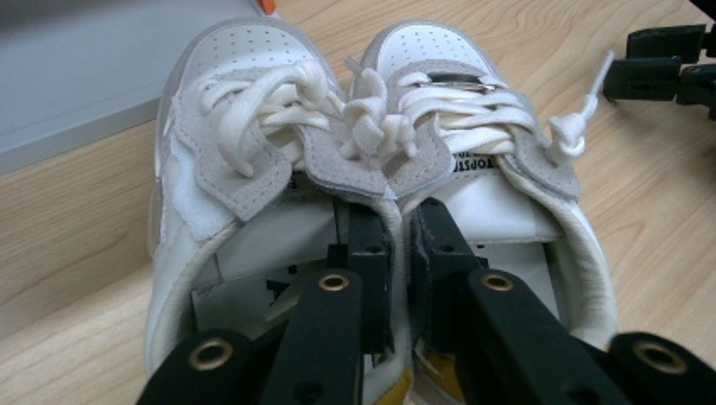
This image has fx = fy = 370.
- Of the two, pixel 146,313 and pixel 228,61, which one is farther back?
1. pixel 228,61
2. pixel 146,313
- 2. pixel 146,313
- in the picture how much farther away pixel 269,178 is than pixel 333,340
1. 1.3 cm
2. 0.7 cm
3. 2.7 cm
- 3. 2.7 cm
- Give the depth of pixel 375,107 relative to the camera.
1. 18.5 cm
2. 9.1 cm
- 2. 9.1 cm
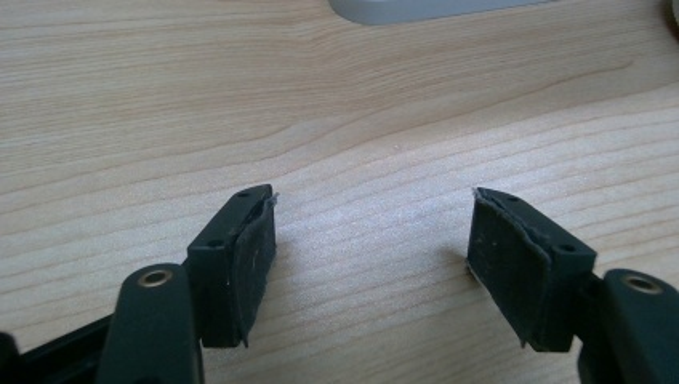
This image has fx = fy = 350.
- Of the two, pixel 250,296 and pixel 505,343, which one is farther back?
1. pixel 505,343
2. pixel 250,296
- 1. pixel 505,343
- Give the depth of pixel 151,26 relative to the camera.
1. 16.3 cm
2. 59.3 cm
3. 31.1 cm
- 1. 16.3 cm
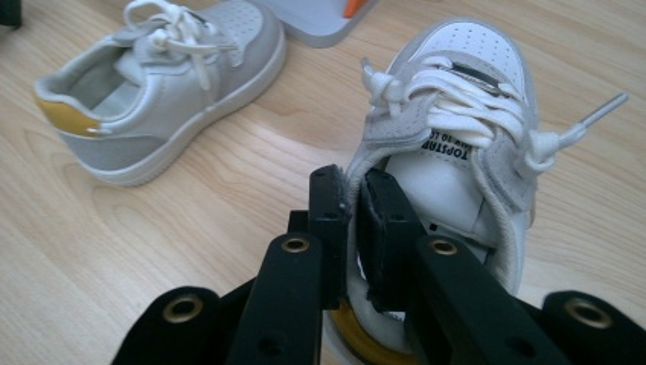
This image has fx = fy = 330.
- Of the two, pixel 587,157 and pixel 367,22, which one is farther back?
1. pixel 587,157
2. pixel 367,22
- 2. pixel 367,22
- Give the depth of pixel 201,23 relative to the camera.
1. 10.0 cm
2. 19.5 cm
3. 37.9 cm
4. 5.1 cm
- 2. 19.5 cm
